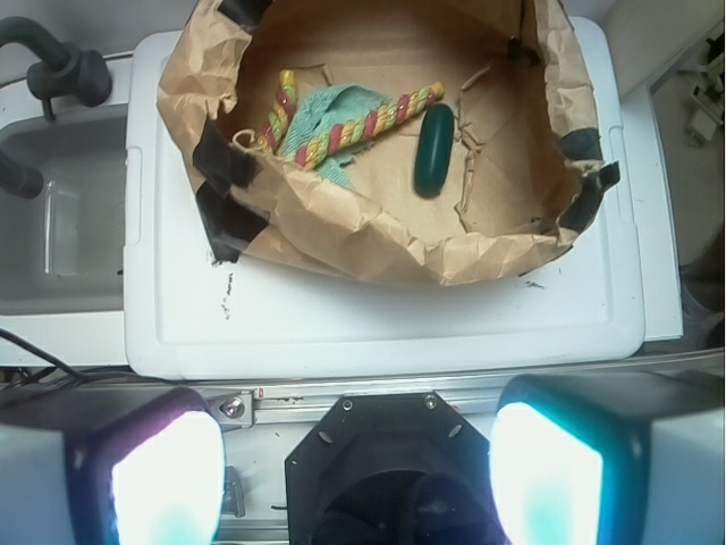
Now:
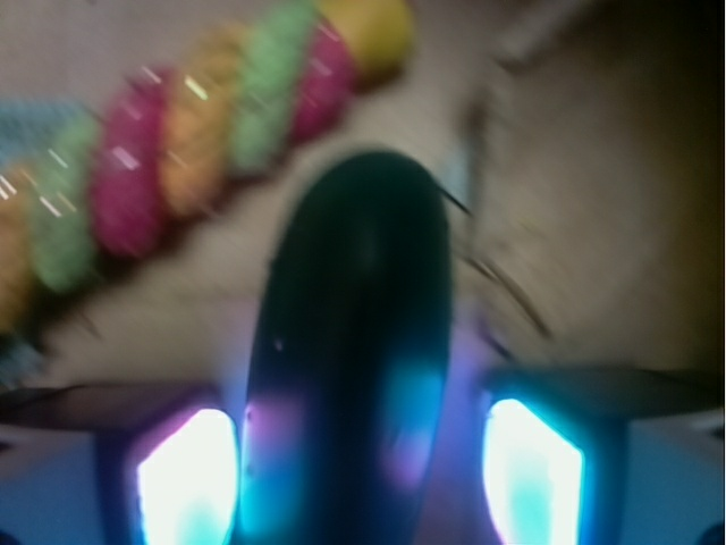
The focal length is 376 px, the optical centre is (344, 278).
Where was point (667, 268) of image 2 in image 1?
[504, 131]
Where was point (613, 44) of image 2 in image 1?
[491, 88]
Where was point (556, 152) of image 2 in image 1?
[478, 109]
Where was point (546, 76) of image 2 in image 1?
[476, 95]
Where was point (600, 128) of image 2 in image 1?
[487, 104]
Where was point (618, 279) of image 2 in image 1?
[493, 133]
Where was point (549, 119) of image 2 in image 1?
[476, 103]
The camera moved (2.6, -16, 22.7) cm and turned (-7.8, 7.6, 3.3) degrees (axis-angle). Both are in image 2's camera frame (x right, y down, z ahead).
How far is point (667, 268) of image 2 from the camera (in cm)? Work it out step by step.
In image 1: (504, 131)
Lens distortion: too large to triangulate
Depth: about 5.8 cm
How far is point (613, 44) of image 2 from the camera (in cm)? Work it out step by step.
In image 1: (491, 88)
Lens distortion: too large to triangulate
Depth: about 5.5 cm
